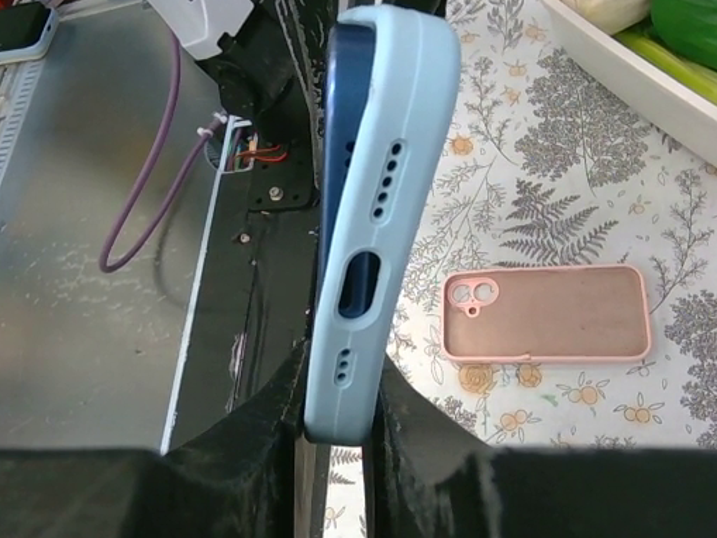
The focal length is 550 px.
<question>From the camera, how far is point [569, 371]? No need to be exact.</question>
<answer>41 centimetres</answer>
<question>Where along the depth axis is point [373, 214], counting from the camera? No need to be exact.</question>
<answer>8 centimetres</answer>
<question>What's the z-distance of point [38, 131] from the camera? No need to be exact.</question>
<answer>72 centimetres</answer>
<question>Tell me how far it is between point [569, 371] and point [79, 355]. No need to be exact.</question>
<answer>47 centimetres</answer>
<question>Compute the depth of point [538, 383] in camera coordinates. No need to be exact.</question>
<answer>42 centimetres</answer>
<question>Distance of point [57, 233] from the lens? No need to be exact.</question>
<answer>64 centimetres</answer>
